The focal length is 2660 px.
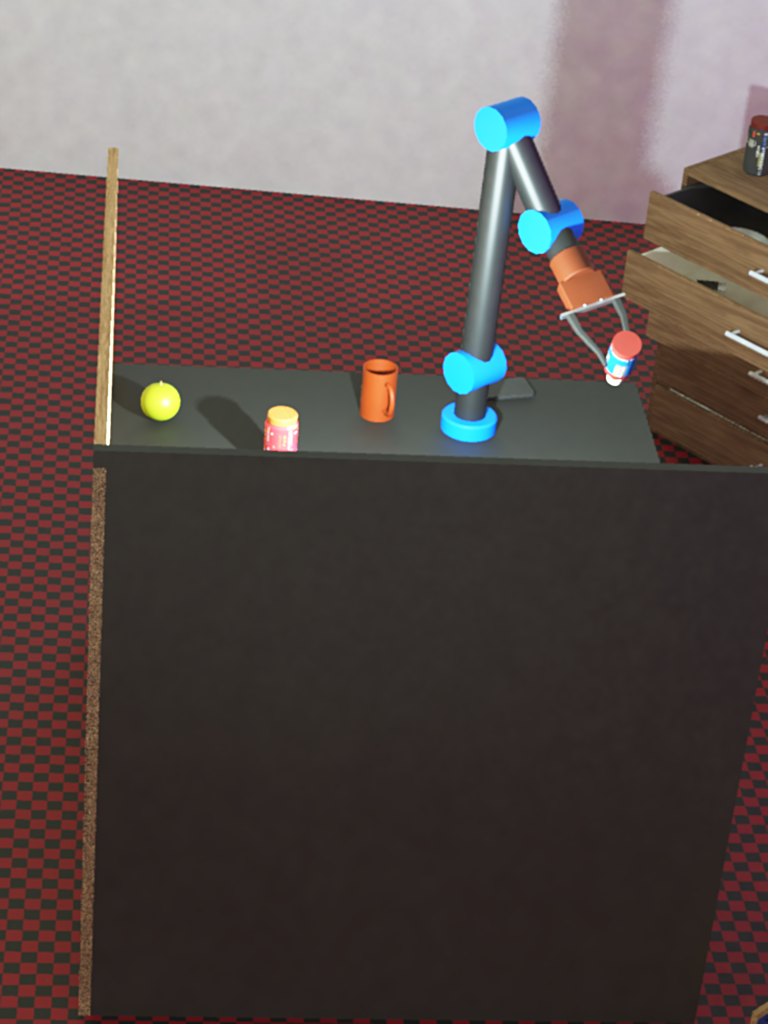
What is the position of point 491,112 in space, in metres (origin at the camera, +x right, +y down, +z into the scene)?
(0.196, -0.730, 4.863)

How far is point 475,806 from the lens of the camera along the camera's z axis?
4.503 metres

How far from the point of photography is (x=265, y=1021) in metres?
4.711

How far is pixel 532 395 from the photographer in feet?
17.670

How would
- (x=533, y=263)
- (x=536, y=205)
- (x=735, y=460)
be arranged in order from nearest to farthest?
(x=536, y=205)
(x=735, y=460)
(x=533, y=263)

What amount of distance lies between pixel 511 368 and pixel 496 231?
6.257 ft

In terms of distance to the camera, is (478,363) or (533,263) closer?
(478,363)

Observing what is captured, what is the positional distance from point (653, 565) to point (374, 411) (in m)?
1.105

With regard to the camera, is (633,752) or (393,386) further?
(393,386)

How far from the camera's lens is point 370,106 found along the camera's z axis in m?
7.554

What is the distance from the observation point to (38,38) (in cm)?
748.3

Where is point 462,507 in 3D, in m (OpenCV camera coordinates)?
(0.124, -0.007, 4.190)

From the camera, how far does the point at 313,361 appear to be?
683.4 cm

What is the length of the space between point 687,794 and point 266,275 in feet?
10.016

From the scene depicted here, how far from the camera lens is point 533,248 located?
16.351ft

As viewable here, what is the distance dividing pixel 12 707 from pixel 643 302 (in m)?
1.831

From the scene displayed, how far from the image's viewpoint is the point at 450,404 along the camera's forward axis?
207.22 inches
